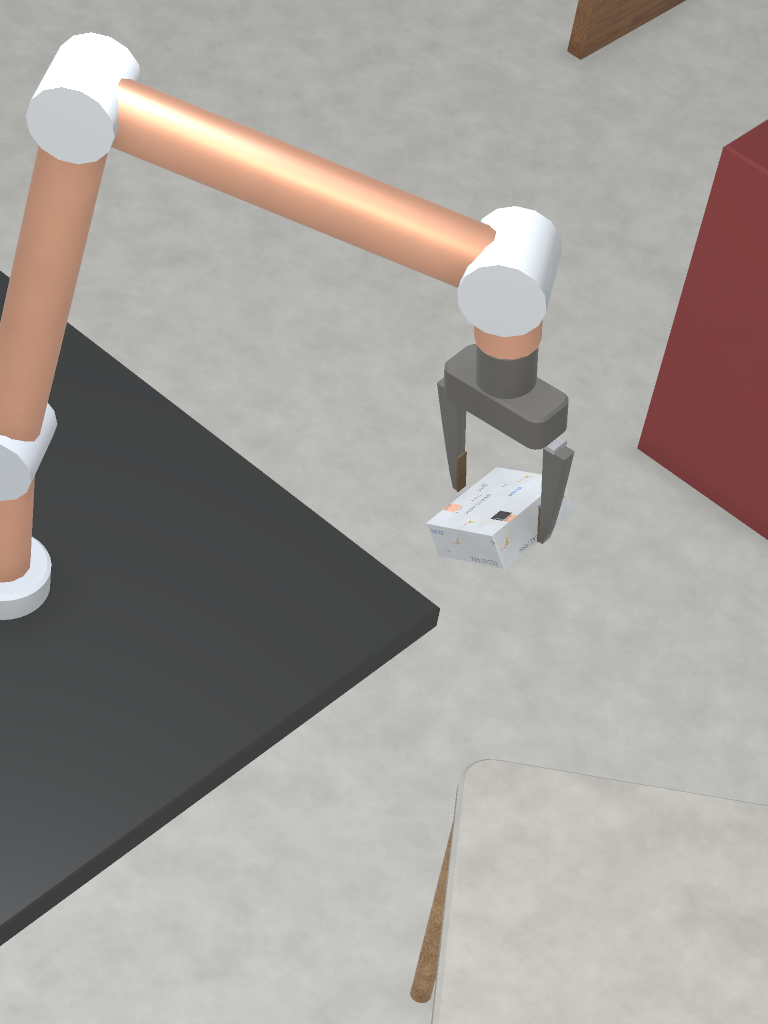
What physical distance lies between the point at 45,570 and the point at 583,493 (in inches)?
66.69

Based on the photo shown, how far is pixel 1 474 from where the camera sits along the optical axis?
7.463 ft

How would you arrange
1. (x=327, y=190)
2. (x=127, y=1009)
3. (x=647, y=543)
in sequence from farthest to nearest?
(x=647, y=543)
(x=127, y=1009)
(x=327, y=190)

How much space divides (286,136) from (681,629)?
1.279 m

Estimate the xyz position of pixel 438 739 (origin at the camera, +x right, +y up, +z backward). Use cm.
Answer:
(7.7, -32.3, -358.5)

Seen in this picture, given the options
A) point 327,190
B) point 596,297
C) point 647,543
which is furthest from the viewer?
point 596,297

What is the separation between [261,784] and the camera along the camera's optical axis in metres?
3.486

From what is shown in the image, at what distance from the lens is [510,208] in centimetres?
203.8

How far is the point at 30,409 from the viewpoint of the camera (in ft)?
7.338

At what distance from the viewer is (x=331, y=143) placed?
4.528m

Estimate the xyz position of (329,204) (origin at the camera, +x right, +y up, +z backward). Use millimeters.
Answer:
(-43, 244, -2001)

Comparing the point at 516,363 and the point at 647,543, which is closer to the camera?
the point at 516,363

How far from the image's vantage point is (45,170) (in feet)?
6.707

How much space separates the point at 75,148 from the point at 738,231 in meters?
1.859

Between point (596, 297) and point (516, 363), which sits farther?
point (596, 297)

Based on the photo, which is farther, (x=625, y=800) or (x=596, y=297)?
(x=596, y=297)

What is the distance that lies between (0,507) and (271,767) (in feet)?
4.119

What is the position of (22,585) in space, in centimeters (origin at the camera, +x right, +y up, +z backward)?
(-34.3, -7.0, -239.5)

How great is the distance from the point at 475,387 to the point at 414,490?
1.819 meters

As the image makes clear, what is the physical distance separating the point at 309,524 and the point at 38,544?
0.932ft

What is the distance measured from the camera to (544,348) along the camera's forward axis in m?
4.212

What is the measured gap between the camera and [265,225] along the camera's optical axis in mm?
4340

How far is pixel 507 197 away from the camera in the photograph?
4.487 m
